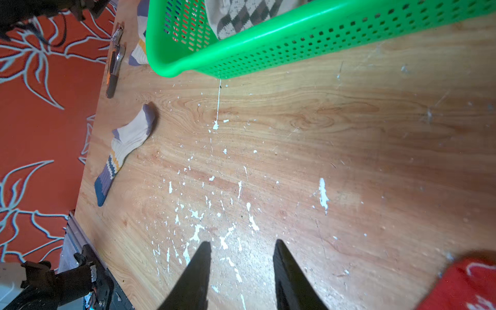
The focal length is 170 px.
Suppose the picture is rotated 270 degrees clockwise. Is the green basket at (336, 18) then in the top or bottom half?
top
With the camera turning rightward, would whatever is at the centre of the current view leave the shot later or earlier than the matching sock at (131, 134)?
later
